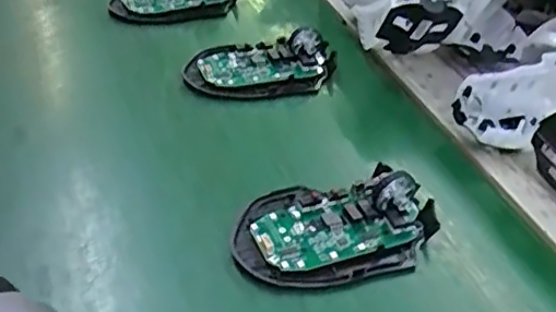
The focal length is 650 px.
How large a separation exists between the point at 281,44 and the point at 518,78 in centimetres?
17.3

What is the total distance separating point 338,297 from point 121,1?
32.8 centimetres

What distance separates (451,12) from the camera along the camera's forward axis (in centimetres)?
46.0

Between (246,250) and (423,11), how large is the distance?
0.22m

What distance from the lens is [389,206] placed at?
364 millimetres

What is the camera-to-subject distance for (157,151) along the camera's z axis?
39.9cm

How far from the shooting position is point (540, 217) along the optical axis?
389 millimetres

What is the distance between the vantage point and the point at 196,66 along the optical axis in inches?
18.74

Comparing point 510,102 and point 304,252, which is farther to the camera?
point 510,102

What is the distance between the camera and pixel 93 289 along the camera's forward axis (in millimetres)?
320

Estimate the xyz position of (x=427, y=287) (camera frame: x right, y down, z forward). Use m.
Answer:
(0.079, 0.069, 0.344)

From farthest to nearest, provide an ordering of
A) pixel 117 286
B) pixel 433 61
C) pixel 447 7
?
pixel 433 61 > pixel 447 7 > pixel 117 286

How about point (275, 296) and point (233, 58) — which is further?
point (233, 58)

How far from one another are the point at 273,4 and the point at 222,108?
0.891 feet

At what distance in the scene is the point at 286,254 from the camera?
13.36 inches

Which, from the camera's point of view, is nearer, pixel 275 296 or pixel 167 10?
pixel 275 296

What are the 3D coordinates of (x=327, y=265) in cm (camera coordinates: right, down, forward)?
(2.5, 5.7, 33.9)

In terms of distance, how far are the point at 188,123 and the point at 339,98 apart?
130 millimetres

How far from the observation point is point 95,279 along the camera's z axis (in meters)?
0.33

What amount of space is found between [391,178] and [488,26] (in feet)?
0.81

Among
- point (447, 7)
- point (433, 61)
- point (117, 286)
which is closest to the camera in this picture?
point (117, 286)

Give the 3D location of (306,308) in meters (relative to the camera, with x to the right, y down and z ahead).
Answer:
(0.014, 0.077, 0.330)

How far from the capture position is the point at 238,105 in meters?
0.45
